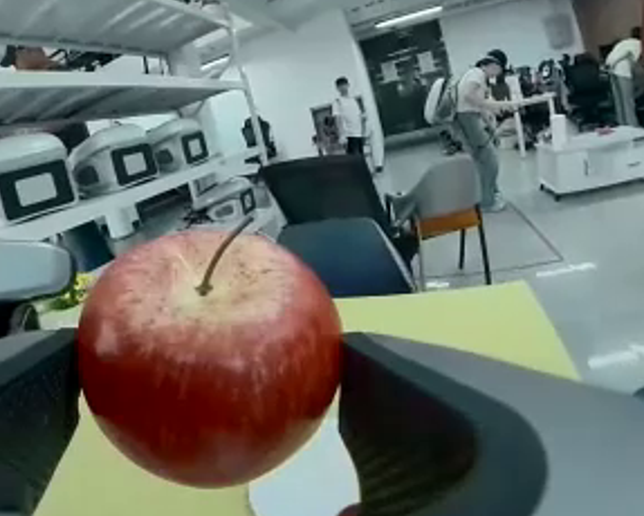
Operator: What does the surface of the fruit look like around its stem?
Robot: It is pale yellowish around the stem, with small speckles and streaks blending into the red skin.
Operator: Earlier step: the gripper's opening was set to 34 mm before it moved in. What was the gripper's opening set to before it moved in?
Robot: The gripper's opening was set to 34 mm.
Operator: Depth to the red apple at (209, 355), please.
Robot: roughly 7.1 cm
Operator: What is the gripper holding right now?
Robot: The gripper is holding a red apple between its two jaws.
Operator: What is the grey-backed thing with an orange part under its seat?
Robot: A chair
